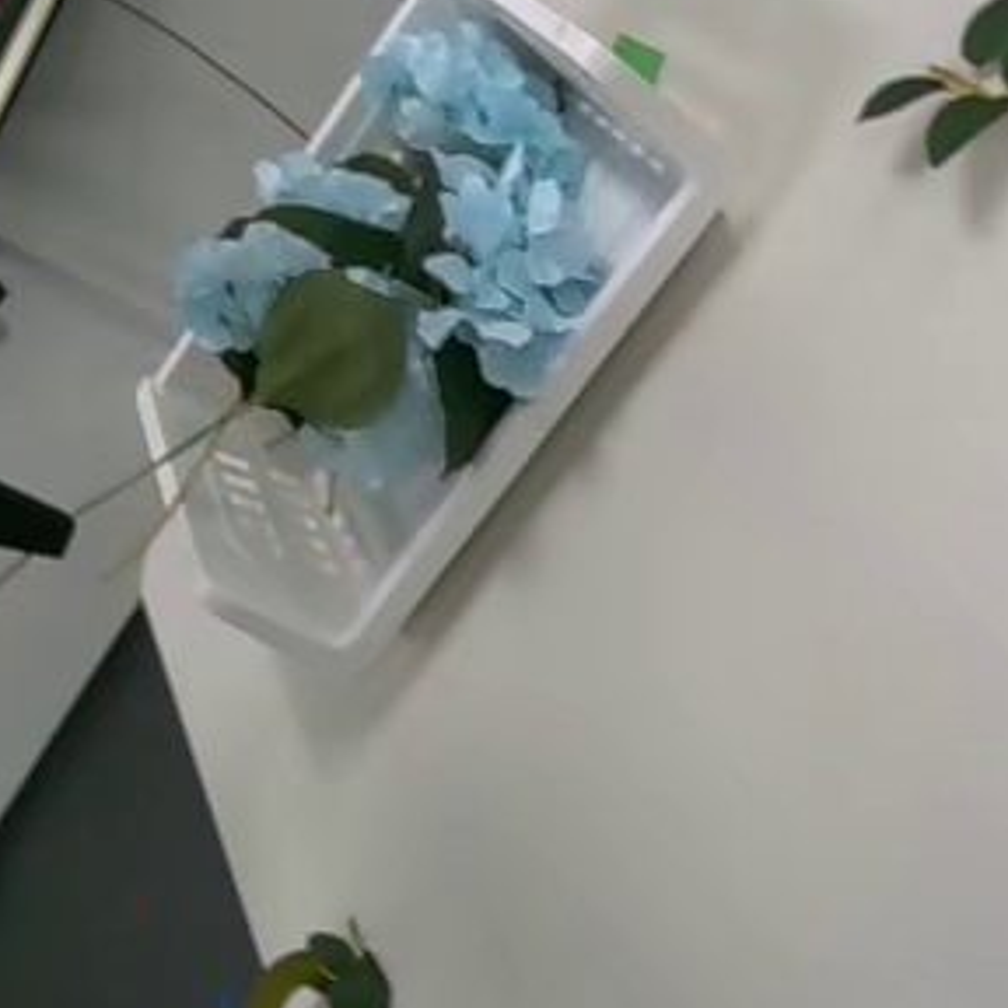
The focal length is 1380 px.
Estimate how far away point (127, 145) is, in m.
2.366
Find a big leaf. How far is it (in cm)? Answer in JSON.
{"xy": [337, 351], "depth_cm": 69.9}
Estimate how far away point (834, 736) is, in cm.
55.3
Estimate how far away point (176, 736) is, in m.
2.571
